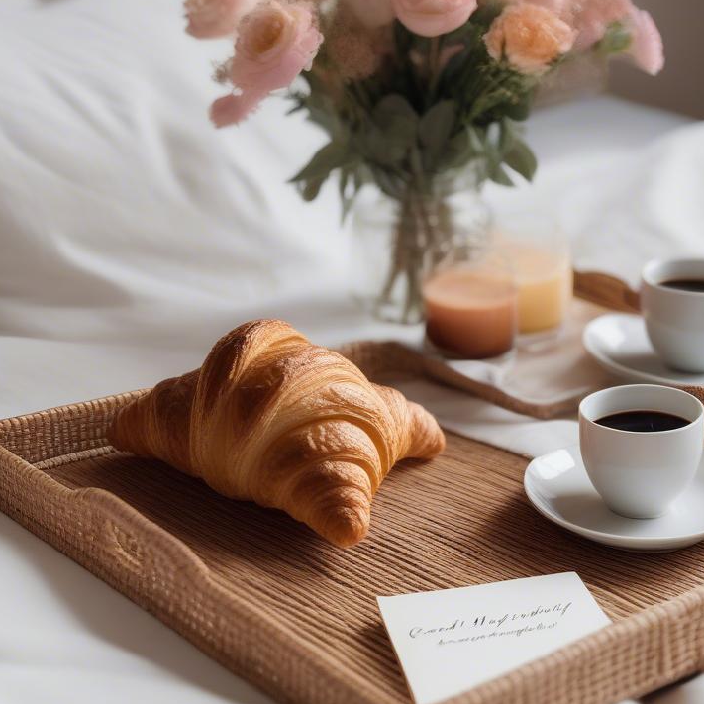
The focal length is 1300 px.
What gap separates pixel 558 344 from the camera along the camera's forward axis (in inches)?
49.7

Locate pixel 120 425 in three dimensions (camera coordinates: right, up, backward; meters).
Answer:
(-0.17, -0.06, -0.99)

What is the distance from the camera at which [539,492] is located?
92 centimetres

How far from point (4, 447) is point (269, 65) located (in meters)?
0.36

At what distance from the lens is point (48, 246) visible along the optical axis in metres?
1.28

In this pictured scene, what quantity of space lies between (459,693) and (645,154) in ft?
3.72

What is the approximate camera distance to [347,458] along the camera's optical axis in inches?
34.7

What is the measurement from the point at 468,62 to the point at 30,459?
1.75 ft

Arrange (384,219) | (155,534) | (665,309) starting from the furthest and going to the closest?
(384,219) → (665,309) → (155,534)

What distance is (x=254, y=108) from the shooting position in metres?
1.12

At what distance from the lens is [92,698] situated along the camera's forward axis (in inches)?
28.1

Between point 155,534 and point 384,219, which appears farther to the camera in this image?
point 384,219

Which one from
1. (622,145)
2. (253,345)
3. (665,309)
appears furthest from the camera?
(622,145)

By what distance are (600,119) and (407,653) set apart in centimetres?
146

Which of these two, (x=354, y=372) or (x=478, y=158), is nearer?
(x=354, y=372)

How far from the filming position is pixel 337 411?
2.94 feet

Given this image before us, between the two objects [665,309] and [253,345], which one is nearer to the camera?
[253,345]

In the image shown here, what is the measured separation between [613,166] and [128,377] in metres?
0.85

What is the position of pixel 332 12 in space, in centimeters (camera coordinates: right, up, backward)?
(-2, 31, -119)

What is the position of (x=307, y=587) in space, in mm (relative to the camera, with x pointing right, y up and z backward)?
(-28, -150, -833)

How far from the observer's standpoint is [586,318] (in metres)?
1.32

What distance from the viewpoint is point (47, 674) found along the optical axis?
0.73 m

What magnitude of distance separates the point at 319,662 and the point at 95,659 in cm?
15
